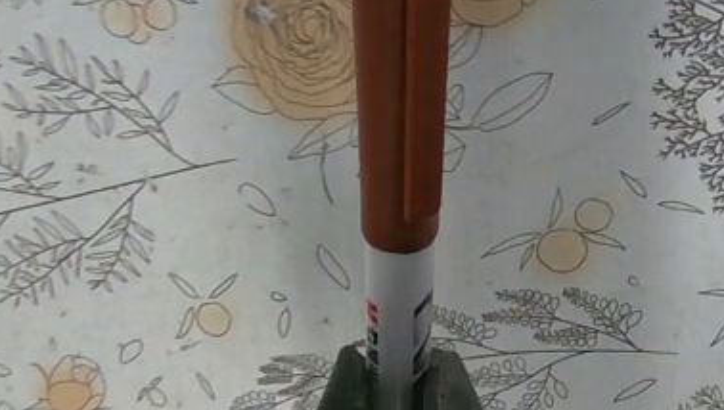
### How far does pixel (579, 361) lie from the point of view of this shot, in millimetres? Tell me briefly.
From the viewpoint of this photo, pixel (579, 361) is 195 millimetres away.

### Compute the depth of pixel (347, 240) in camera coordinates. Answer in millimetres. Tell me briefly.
Pixel (347, 240) is at a depth of 203 millimetres.

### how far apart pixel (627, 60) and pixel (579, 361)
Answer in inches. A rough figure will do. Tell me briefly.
The distance of pixel (627, 60) from pixel (579, 361) is about 3 inches.

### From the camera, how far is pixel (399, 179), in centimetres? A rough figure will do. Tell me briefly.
The distance between the lens and pixel (399, 179) is 11 centimetres.

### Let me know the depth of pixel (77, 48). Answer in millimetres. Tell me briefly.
Pixel (77, 48) lies at roughly 210 millimetres from the camera.

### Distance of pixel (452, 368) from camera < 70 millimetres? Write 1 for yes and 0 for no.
0

